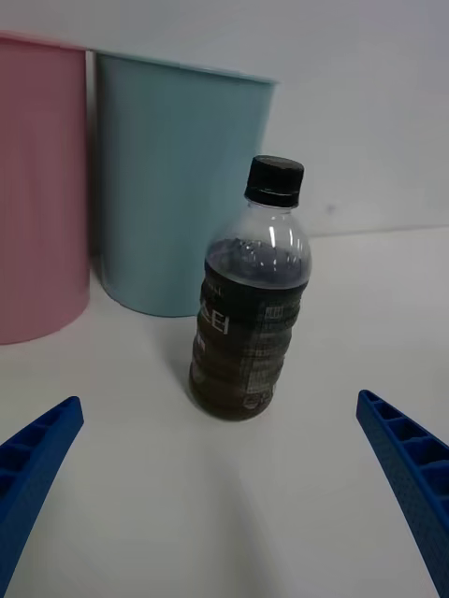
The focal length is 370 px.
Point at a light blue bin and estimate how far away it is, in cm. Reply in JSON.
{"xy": [170, 159], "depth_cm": 29.3}
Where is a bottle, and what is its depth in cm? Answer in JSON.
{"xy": [254, 281], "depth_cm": 21.4}
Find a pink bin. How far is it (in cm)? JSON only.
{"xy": [44, 266], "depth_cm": 29.5}
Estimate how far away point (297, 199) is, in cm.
21.0
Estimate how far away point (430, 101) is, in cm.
58.8
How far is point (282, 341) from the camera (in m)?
0.244
